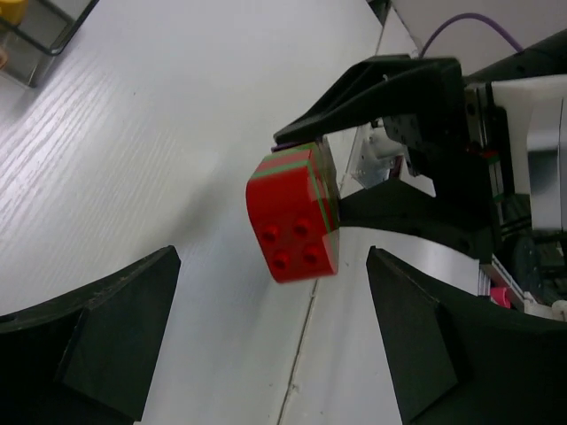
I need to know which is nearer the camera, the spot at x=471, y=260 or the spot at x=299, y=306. the spot at x=299, y=306
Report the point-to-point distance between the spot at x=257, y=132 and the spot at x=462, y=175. 24.5 cm
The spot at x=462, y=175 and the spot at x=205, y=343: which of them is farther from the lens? the spot at x=205, y=343
